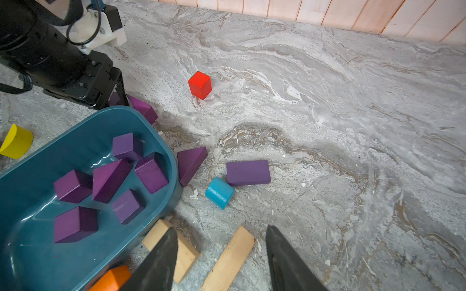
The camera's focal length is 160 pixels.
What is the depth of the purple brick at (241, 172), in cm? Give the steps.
Actual size ≈ 6.0 cm
Edge pixels: (226, 174), (269, 171)
Apparent size = √((269 - 226)² + (174 - 171)²) = 43 px
Depth = focal length × actual size / apparent size = 160 × 6.0 / 43 = 22.3 cm
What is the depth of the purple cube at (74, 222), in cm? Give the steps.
Actual size ≈ 4.0 cm
Edge pixels: (74, 208), (76, 241)
Apparent size = √((76 - 74)² + (241 - 208)²) = 33 px
Depth = focal length × actual size / apparent size = 160 × 4.0 / 33 = 19.4 cm
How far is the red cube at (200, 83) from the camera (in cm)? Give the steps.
Actual size ≈ 4.3 cm
Edge pixels: (192, 94), (208, 75)
Apparent size = √((208 - 192)² + (94 - 75)²) = 25 px
Depth = focal length × actual size / apparent size = 160 × 4.3 / 25 = 27.5 cm
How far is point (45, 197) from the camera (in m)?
0.239
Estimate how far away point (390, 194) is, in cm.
22.0
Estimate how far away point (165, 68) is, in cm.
35.7
